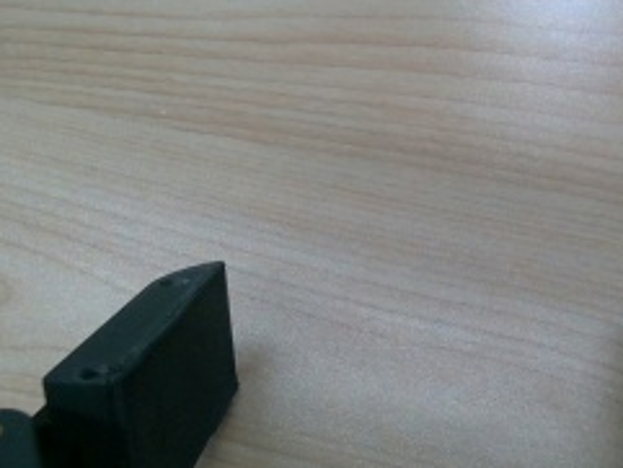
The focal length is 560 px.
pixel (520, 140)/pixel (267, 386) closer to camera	pixel (267, 386)
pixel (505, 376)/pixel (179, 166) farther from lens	pixel (179, 166)
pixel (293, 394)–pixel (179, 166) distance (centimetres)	6.0
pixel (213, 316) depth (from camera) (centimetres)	8.4
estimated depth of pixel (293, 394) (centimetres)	10.3
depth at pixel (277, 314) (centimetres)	11.2
